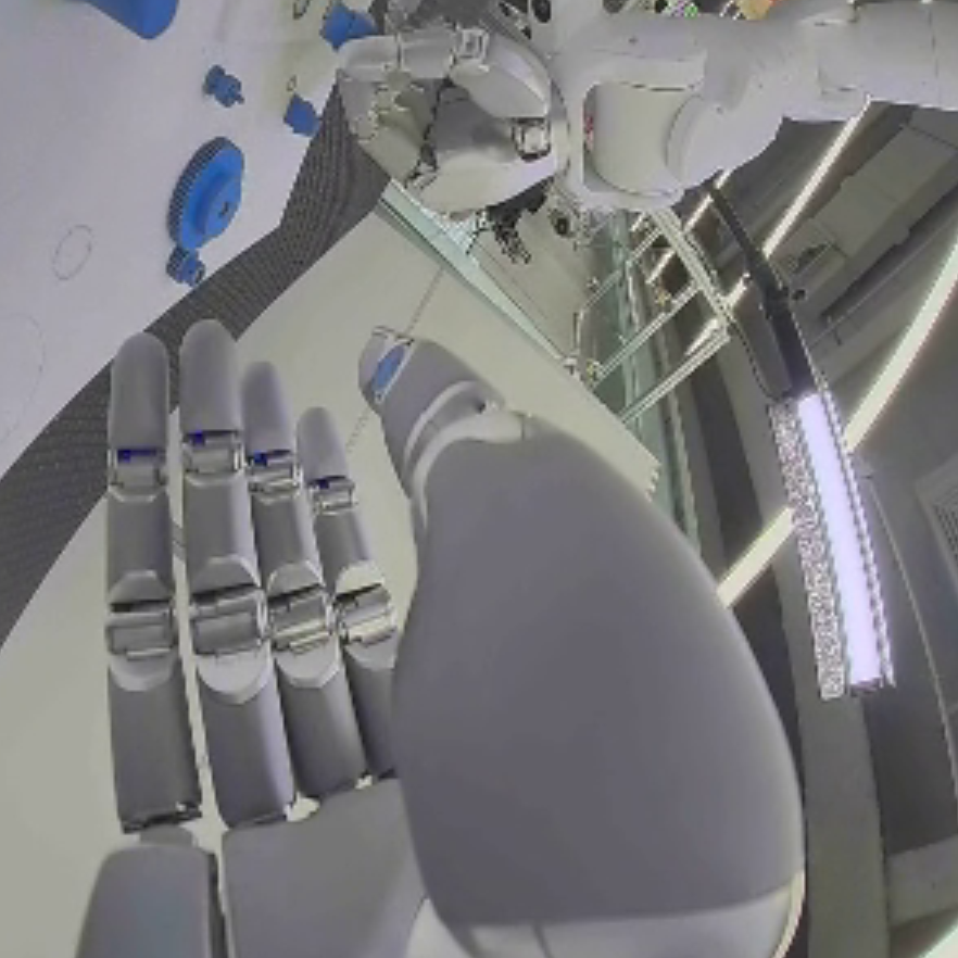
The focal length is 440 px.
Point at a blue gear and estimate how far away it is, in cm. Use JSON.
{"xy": [203, 203], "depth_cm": 21.8}
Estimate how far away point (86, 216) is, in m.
0.147
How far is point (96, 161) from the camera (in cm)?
13.3
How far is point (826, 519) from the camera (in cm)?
50.0
